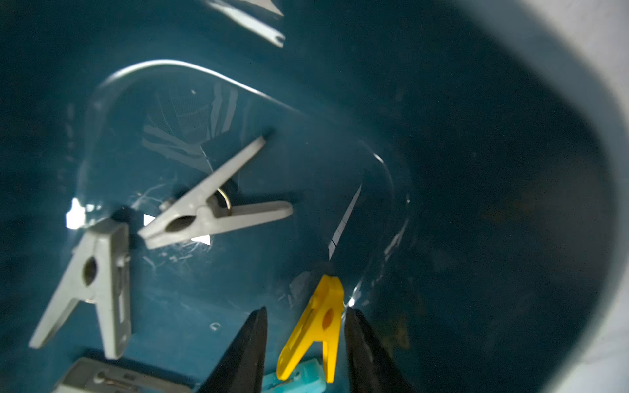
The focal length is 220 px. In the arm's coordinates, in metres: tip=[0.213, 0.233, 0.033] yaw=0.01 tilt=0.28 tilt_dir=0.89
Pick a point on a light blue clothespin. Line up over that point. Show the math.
Light blue clothespin: at (299, 377)
Spot straight below the gripper: (302, 293)
Gap right in the image ≈ -0.002 m
Gap up in the image ≈ -0.047 m
Image right, in the arm's axes = (cos(yaw), sin(yaw)) = (cos(0.01), sin(0.01)) = (1.000, 0.010)
Image up, in the arm's axes = (-sin(yaw), cos(yaw)) = (-0.010, 1.000)
Move = gap right × image right + gap up × image up = -0.002 × (1.000, 0.010) + (-0.047) × (-0.010, 1.000) = (-0.002, -0.047) m
Target = tip + move = (0.213, 0.233) + (-0.002, -0.047) = (0.211, 0.186) m
Distance to move = √((-0.002)² + (-0.047)²) = 0.047 m
Lined up before moving (within 0.02 m)? 0.047 ≥ 0.02, so no
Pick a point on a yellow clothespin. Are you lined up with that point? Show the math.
Yellow clothespin: at (318, 323)
Spot straight below the gripper: (302, 293)
Gap right in the image ≈ 0.007 m
Gap up in the image ≈ -0.011 m
Image right, in the arm's axes = (cos(yaw), sin(yaw)) = (cos(0.01), sin(0.01)) = (1.000, 0.010)
Image up, in the arm's axes = (-sin(yaw), cos(yaw)) = (-0.010, 1.000)
Move = gap right × image right + gap up × image up = 0.007 × (1.000, 0.010) + (-0.011) × (-0.010, 1.000) = (0.007, -0.011) m
Target = tip + move = (0.213, 0.233) + (0.007, -0.011) = (0.220, 0.222) m
Distance to move = √(0.007² + (-0.011)²) = 0.013 m
Lined up (within 0.02 m)? 0.013 < 0.02, so yes
